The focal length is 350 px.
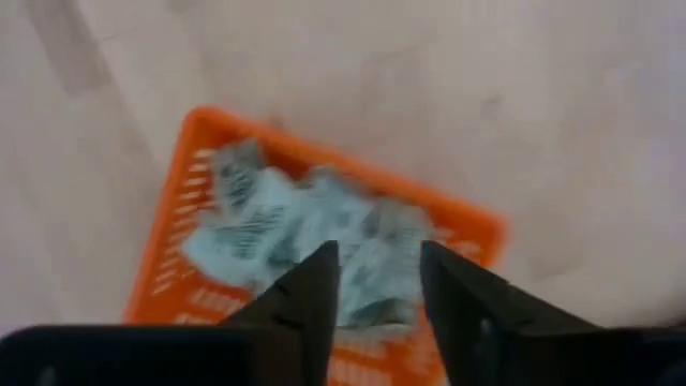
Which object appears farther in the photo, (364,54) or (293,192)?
(364,54)

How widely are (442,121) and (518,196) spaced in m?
0.07

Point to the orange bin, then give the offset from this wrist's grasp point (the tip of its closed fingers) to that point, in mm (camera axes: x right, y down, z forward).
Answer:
(188,182), offset (-85, -24, 55)

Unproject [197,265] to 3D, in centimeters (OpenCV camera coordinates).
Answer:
(-7.7, 3.7, 18.1)

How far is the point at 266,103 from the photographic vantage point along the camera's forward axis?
20.3 cm

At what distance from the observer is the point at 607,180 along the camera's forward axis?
9.38 inches

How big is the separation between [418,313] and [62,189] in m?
0.21

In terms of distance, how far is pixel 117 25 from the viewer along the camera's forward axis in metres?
0.19

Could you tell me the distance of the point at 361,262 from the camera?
0.606 ft

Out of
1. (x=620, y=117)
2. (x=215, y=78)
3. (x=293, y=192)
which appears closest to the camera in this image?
(x=293, y=192)

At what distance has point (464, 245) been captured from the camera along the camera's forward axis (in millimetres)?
175

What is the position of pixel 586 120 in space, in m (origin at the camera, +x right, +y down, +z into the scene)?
(0.161, -0.050, 0.229)

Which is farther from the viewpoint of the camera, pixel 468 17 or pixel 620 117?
pixel 620 117

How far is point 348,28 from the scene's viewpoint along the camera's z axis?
202 millimetres

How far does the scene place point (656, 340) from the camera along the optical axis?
3.5 centimetres

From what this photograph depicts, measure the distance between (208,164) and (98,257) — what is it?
102 mm

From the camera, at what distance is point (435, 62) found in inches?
8.31

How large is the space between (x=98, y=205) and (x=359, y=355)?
0.574 feet
